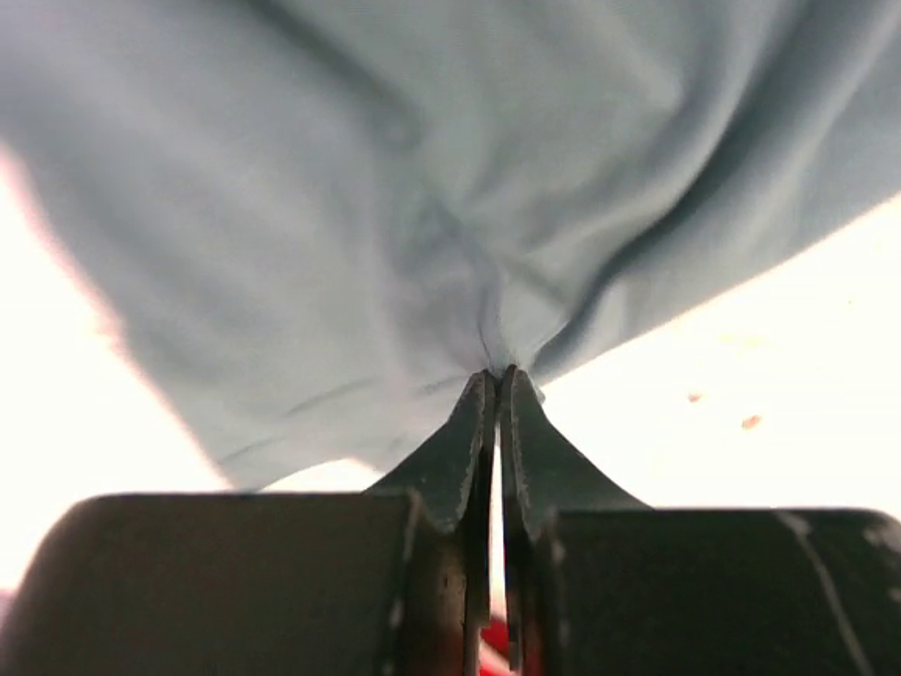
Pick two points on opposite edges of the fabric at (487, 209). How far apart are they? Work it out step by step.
Actual size ≈ 26.4 cm
Edge pixels: (45, 209), (866, 209)
Size in the image = 866 - 45 = 821 px
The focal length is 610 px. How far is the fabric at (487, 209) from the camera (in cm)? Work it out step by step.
Distance from the camera = focal length × actual size / size in the image = 610 × 26.4 / 821 = 19.6 cm
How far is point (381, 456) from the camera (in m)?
0.27
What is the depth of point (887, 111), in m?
0.16
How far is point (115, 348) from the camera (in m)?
0.25
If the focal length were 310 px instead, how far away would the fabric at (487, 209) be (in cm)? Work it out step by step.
Distance from the camera = focal length × actual size / size in the image = 310 × 26.4 / 821 = 10.0 cm
